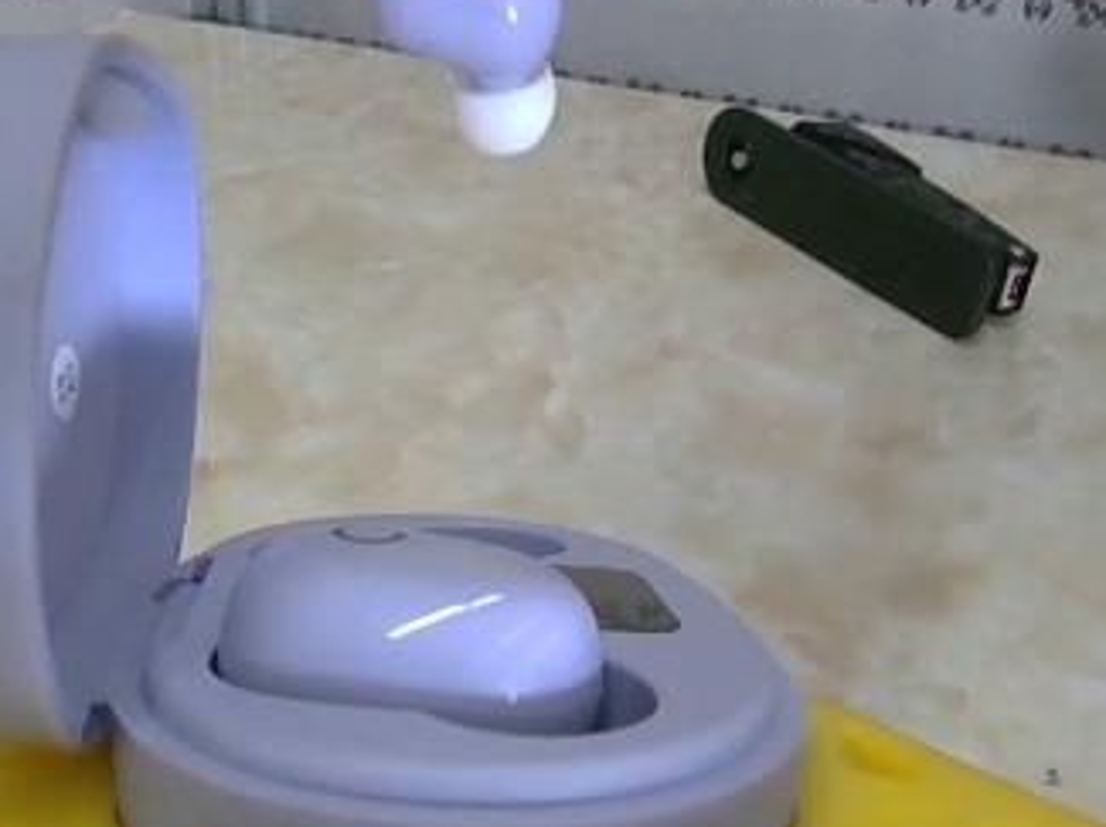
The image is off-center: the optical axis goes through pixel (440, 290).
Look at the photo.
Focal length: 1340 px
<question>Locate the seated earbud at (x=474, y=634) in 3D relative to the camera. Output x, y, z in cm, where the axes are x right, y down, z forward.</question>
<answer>(0.2, 1.7, 6.8)</answer>
